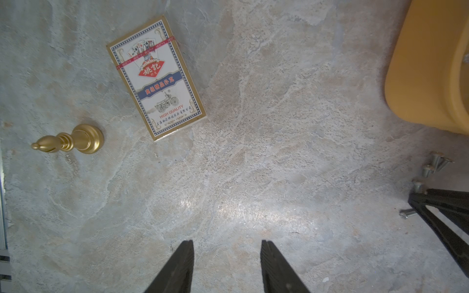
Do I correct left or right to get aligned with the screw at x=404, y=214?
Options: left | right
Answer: right
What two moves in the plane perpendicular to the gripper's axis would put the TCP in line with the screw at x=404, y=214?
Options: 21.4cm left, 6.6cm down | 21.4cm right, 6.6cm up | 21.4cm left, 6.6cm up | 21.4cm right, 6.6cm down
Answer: 21.4cm right, 6.6cm down
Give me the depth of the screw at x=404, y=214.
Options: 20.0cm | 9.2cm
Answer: 20.0cm
